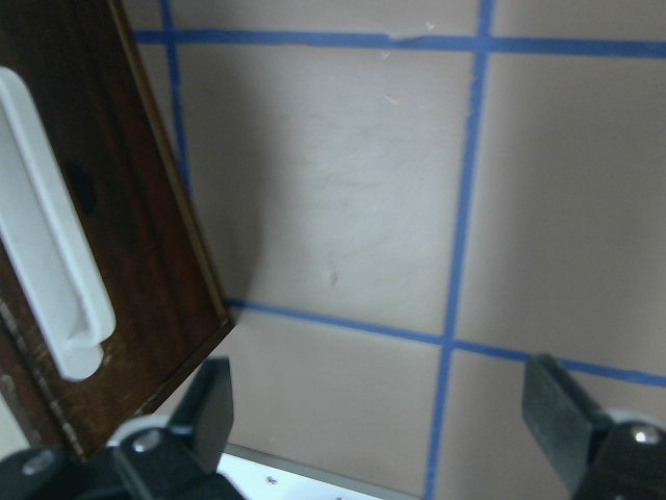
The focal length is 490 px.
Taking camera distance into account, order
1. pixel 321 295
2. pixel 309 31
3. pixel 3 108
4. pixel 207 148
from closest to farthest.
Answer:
pixel 3 108
pixel 309 31
pixel 207 148
pixel 321 295

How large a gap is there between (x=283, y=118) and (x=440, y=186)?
133 mm

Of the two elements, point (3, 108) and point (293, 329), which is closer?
point (3, 108)

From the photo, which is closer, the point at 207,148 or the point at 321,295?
the point at 207,148

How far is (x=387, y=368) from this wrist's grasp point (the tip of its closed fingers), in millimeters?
293

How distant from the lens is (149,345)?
0.361m

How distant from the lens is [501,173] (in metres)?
0.349

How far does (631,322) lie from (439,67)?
234 mm

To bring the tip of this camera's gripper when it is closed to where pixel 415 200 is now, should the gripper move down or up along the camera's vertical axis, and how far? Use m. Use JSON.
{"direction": "up", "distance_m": 0.075}

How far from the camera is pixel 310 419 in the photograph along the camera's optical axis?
49.2cm

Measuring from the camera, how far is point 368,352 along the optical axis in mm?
441

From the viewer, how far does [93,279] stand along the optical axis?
27.8cm

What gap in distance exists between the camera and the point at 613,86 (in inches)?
12.16

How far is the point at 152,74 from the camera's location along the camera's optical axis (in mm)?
392

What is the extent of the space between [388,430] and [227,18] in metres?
0.385

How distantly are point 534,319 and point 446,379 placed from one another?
0.095m

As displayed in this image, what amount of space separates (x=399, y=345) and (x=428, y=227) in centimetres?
11.4

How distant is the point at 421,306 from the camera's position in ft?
1.340

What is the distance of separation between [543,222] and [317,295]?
0.196 m

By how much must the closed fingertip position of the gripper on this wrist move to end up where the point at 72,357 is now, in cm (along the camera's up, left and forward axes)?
(-2.6, 17.1, 12.8)

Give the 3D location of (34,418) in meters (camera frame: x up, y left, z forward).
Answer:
(-0.096, 0.174, 0.275)

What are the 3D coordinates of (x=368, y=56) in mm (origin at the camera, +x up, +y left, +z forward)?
(136, -19, 345)

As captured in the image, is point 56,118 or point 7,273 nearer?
point 7,273

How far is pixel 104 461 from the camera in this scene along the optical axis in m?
0.100

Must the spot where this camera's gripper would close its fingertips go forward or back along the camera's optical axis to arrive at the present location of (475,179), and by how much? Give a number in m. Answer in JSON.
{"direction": "forward", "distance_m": 0.197}

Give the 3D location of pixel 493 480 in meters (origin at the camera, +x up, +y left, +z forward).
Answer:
(-0.217, -0.142, 0.455)

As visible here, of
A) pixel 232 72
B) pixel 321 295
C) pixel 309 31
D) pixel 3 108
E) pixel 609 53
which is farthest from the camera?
pixel 321 295
